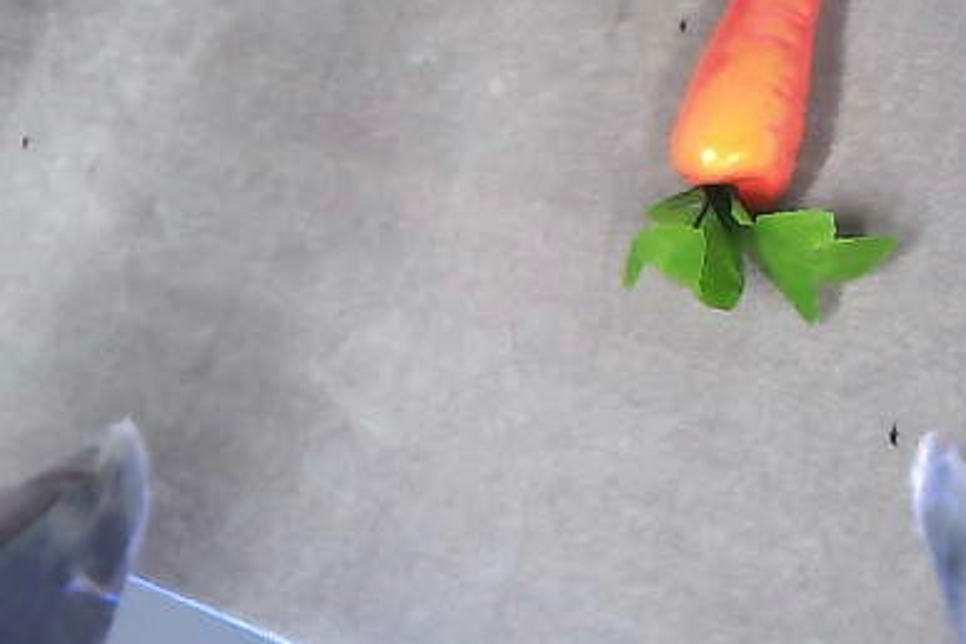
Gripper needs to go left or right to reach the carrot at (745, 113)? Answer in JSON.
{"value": "right"}
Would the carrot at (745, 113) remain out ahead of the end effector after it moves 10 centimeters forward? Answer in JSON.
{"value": true}
